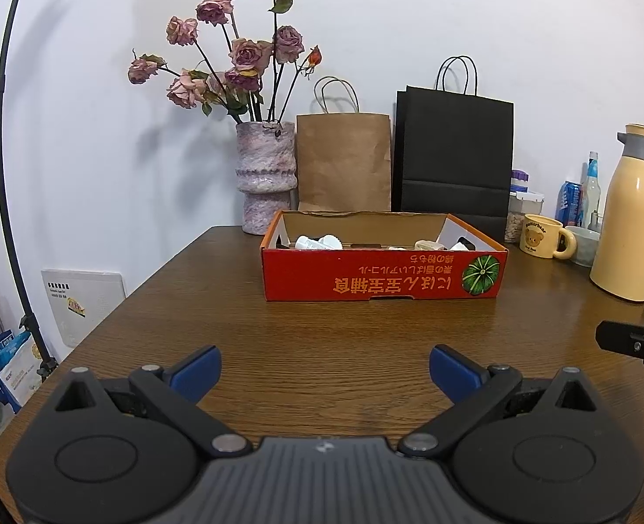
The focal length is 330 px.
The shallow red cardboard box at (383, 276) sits 399 mm from the camera.
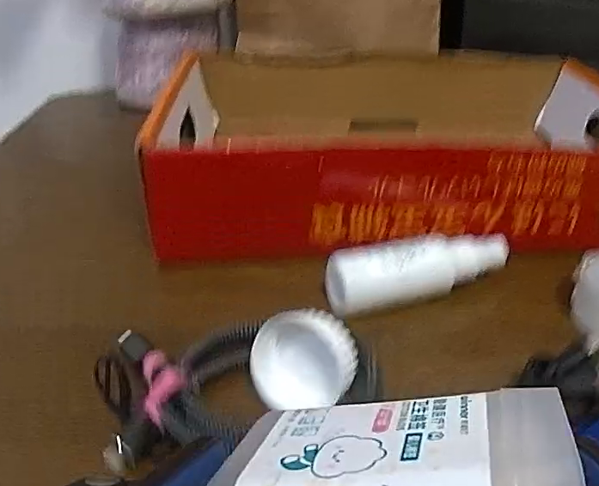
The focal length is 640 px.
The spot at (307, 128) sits 543 mm from the camera.
